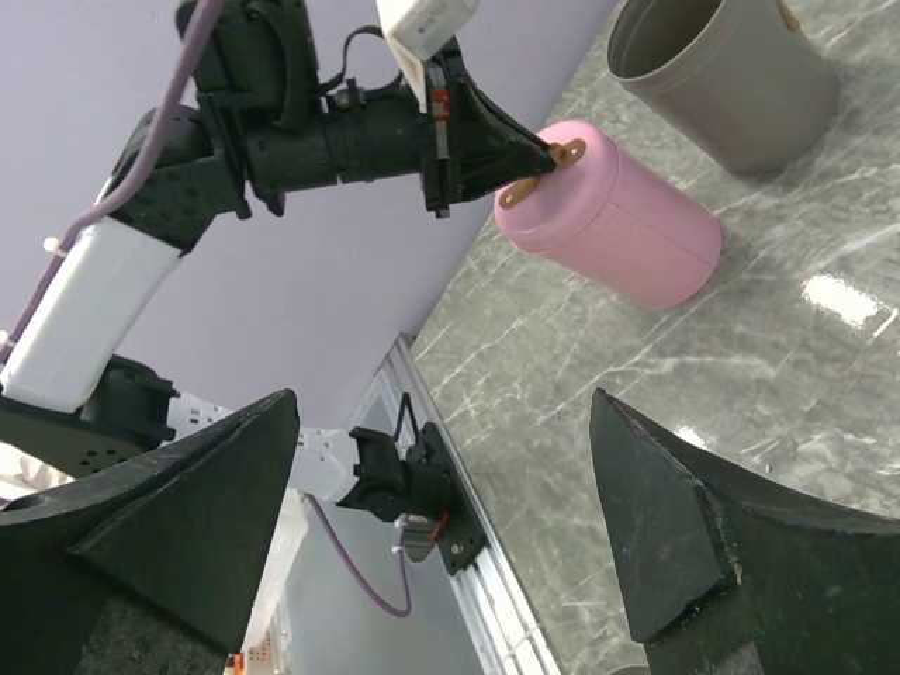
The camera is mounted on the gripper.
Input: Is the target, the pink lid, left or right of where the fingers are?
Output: right
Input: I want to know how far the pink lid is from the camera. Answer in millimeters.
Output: approx. 397 millimetres
